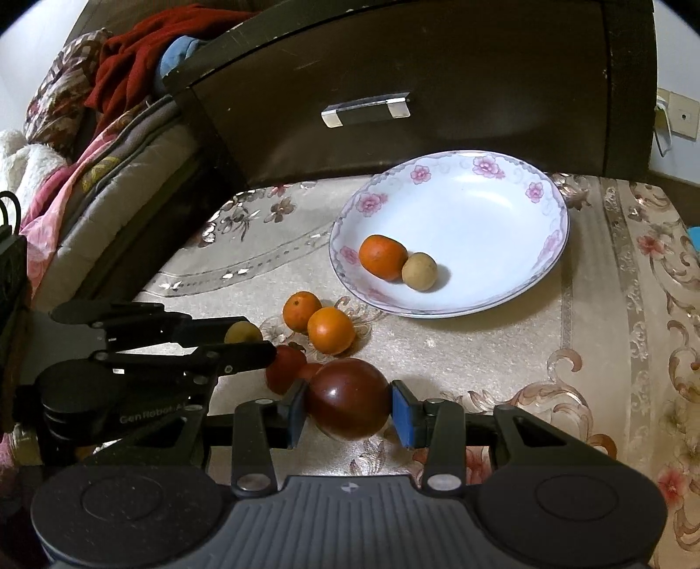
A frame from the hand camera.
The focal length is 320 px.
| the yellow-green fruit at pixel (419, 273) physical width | 2.4 cm |
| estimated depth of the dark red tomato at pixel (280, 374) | 21.0 cm |
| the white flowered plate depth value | 24.0 cm |
